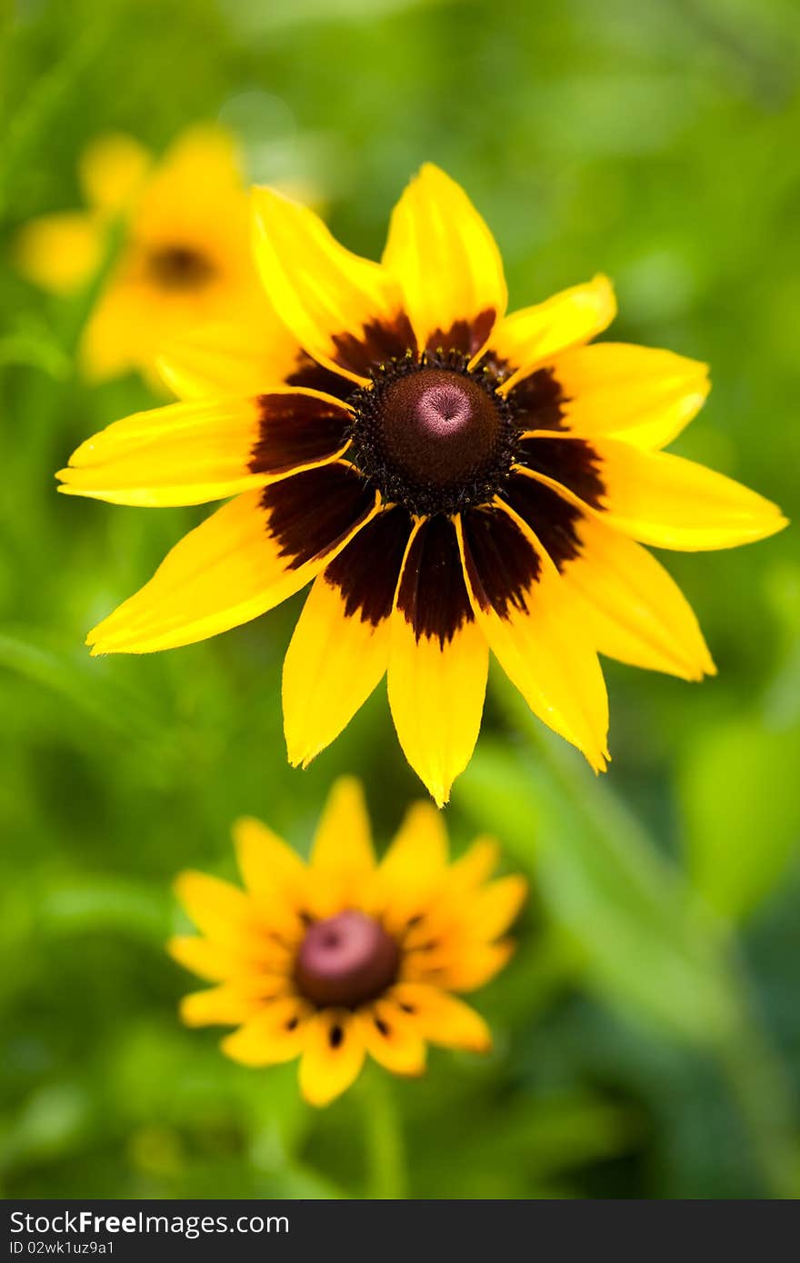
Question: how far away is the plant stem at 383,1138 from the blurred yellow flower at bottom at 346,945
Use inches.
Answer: 1.2 in

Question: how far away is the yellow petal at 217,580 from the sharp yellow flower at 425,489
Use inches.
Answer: 1.1 in

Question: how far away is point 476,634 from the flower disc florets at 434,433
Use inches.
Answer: 1.0 in

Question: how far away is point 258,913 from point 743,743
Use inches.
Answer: 3.8 in

